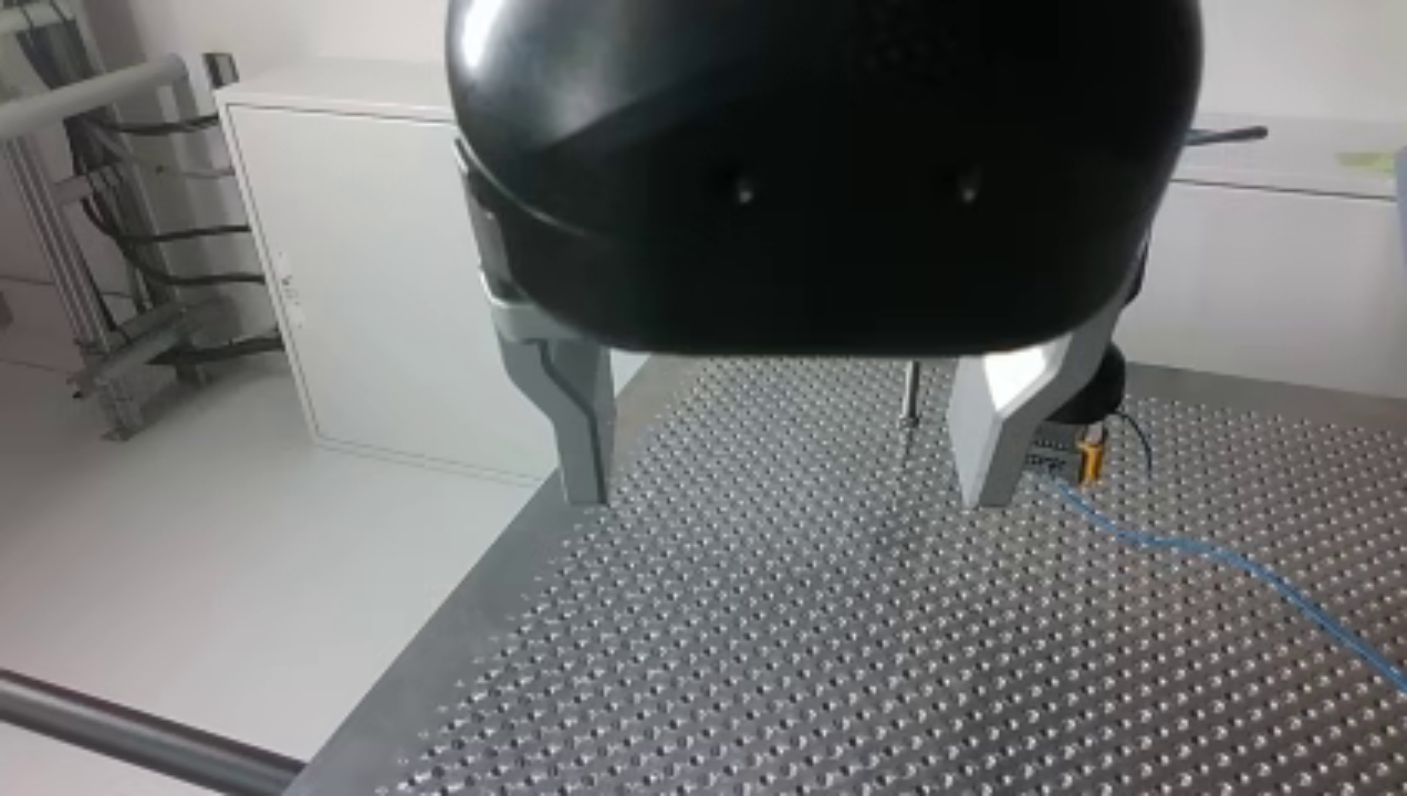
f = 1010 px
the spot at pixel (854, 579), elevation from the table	0.0 inches.
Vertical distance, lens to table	18.0 inches.
